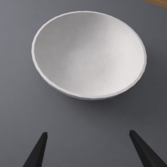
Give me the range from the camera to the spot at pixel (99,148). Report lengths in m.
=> 0.168
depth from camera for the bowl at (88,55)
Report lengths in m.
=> 0.231
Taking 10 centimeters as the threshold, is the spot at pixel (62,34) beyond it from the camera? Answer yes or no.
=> yes
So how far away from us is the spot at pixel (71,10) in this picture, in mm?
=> 291
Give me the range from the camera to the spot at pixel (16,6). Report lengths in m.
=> 0.283
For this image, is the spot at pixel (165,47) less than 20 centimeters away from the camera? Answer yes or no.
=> no
